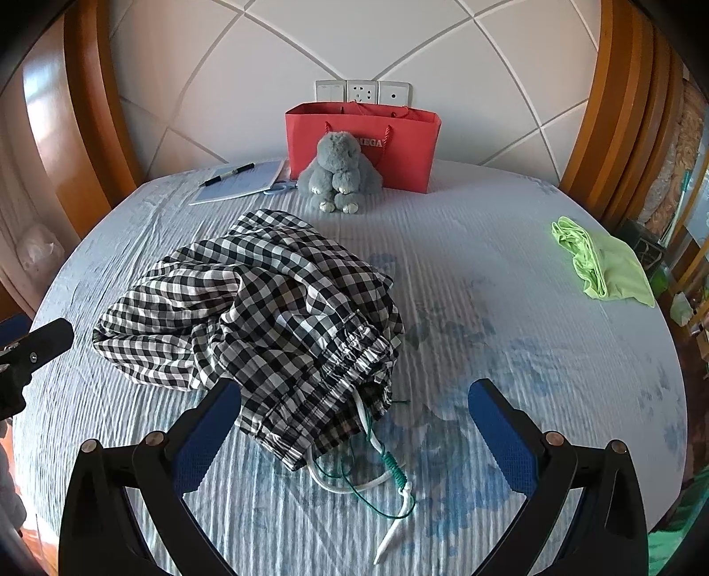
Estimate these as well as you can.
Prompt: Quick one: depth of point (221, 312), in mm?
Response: 268 mm.

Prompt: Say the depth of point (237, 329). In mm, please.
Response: Roughly 233 mm.

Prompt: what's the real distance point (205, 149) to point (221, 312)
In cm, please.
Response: ~72.7 cm

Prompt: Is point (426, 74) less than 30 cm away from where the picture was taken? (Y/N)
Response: N

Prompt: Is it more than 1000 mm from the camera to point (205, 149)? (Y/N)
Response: N

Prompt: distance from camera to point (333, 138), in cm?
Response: It's roughly 42.0 cm from the lens.

